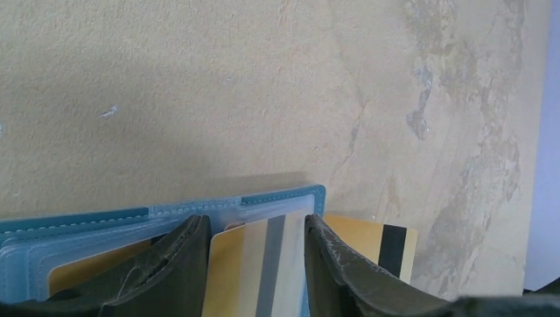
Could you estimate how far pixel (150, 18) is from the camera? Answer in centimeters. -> ~14.7 centimeters
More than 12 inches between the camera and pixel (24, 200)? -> Nope
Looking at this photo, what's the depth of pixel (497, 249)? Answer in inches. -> ~17.9 inches
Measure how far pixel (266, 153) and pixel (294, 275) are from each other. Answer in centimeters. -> ~6.8 centimeters
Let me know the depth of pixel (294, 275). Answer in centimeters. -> ~20.4 centimeters
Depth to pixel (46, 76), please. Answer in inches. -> ~4.9 inches
